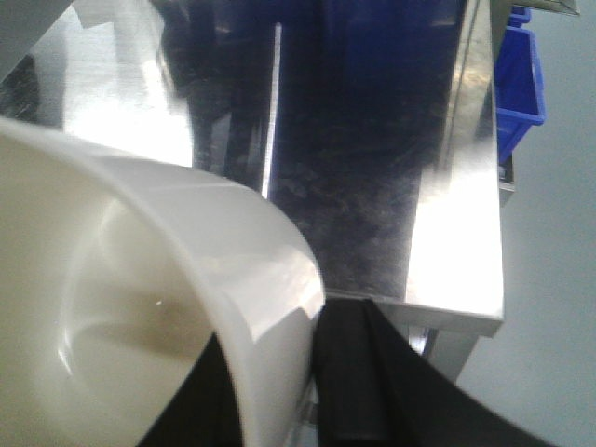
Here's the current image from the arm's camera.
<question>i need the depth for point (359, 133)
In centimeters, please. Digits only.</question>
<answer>50.3</answer>
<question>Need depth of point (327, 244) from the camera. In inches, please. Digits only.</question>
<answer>15.4</answer>
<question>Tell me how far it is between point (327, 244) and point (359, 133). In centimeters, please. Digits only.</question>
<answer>16.4</answer>
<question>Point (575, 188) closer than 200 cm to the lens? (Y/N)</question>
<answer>Y</answer>
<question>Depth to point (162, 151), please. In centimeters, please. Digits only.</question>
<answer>49.3</answer>
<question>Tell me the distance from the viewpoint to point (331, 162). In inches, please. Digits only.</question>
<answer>18.5</answer>
